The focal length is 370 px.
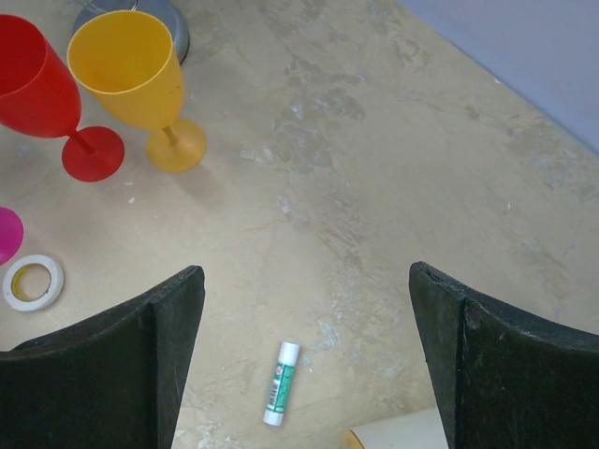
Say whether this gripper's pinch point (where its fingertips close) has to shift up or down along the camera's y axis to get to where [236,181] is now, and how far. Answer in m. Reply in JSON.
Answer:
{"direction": "up", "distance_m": 0.075}

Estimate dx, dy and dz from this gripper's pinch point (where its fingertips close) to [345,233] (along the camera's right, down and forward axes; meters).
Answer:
(0.049, -0.011, 0.294)

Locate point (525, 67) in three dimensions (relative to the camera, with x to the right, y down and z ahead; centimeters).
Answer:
(30.0, -22.1, 49.6)

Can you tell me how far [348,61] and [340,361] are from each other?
0.39 meters

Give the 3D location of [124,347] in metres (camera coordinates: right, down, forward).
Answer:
(-0.043, 0.028, 0.085)

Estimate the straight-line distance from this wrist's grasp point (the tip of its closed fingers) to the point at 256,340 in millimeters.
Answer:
283

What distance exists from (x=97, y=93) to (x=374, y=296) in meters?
0.34

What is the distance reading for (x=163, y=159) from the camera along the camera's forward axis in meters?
0.45

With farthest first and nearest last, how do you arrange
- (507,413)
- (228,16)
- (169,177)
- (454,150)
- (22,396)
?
(228,16)
(454,150)
(169,177)
(507,413)
(22,396)

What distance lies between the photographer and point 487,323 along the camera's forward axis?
0.09m

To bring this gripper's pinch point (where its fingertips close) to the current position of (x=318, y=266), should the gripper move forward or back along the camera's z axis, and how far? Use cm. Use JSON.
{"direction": "forward", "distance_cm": 28.2}

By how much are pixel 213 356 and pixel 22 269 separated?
0.775 feet

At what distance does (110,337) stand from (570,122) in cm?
61.2

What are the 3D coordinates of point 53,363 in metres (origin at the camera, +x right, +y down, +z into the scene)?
(-0.043, 0.023, 0.062)

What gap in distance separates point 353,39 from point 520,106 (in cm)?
25.2

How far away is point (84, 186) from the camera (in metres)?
0.44

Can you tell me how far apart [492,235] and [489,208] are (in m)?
0.04

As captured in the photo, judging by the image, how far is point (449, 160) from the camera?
477mm

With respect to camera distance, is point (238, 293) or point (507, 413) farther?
point (238, 293)

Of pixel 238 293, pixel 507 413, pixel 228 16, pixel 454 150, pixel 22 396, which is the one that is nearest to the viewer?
pixel 22 396

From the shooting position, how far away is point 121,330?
0.09m

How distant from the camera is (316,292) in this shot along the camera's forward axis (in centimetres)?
42.4

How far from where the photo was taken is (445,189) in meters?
0.47

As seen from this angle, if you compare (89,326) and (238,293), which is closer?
(89,326)

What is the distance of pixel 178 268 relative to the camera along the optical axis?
422 mm

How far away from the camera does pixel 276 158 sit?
464 mm

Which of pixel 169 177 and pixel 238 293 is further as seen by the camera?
pixel 169 177
